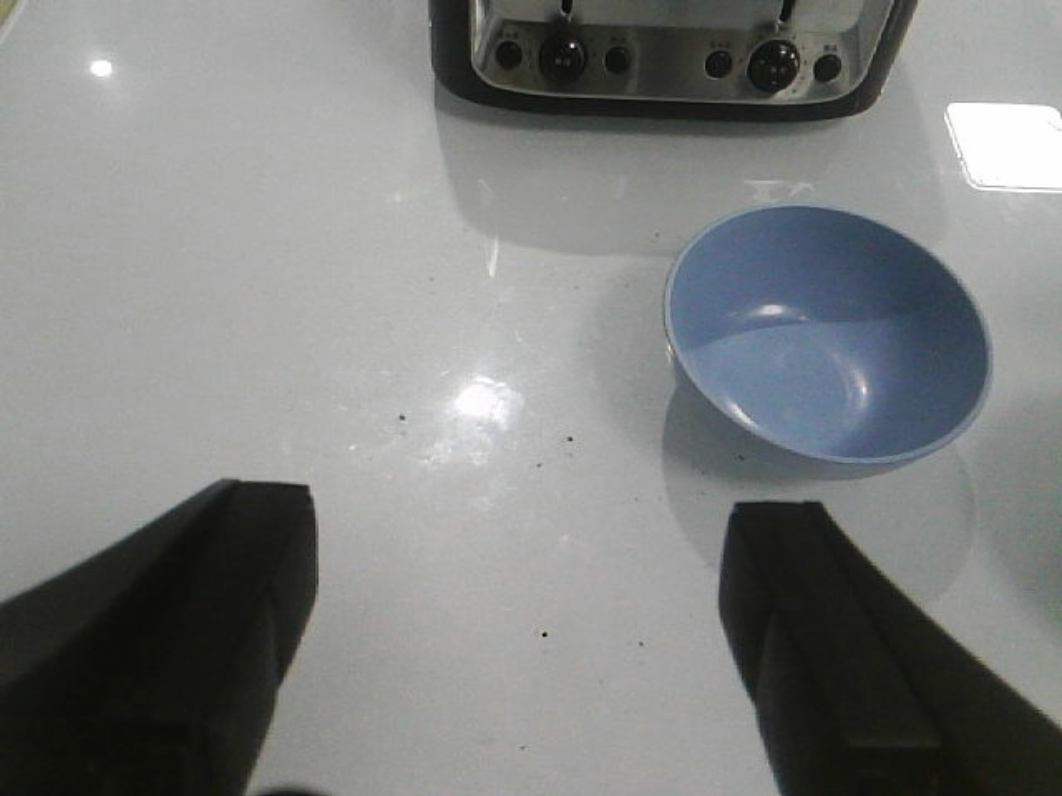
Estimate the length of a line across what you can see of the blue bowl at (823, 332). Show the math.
True size ≈ 13.3 cm
Opposite edges: (691, 244), (962, 430)
Apparent size = √((962 − 691)² + (430 − 244)²) = 329 px
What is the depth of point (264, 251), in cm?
43.0
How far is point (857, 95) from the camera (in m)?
0.46
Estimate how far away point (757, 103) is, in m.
0.46
